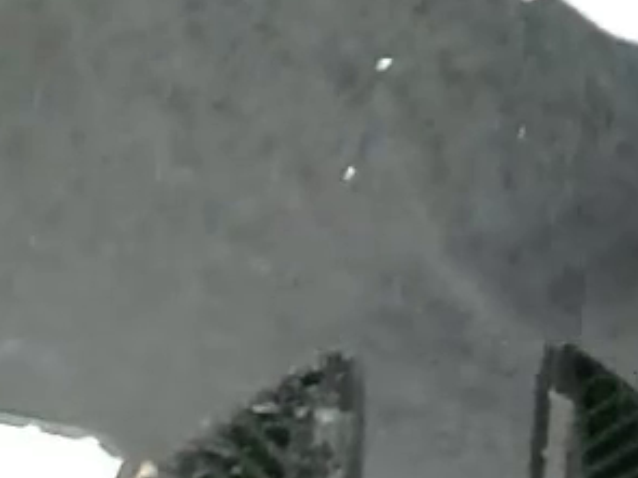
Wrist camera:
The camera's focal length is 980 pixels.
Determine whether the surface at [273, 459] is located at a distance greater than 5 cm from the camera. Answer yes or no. yes
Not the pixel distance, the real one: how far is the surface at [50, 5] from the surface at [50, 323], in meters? 0.072 m
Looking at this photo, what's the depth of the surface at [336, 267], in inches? 6.1 in
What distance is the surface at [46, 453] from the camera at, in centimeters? 22.6 cm
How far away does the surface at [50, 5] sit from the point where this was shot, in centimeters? 13.7 cm
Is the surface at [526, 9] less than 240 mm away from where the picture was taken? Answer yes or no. yes
